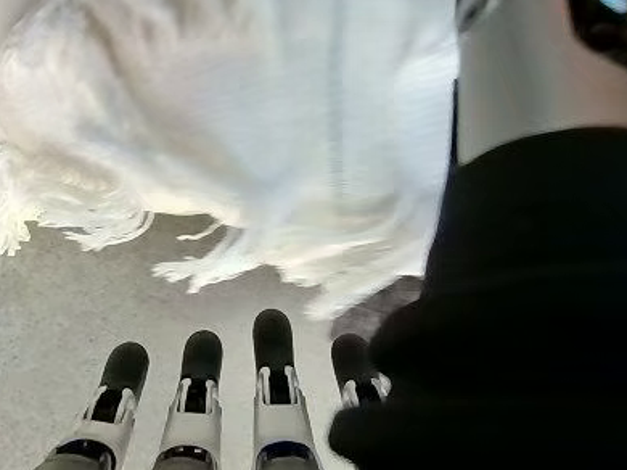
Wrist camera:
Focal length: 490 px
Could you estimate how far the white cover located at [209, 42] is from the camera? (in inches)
About 5.7 inches from the camera.
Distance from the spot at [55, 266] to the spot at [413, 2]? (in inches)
About 9.4 inches apart.
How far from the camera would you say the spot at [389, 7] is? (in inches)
It's roughly 5.4 inches from the lens.
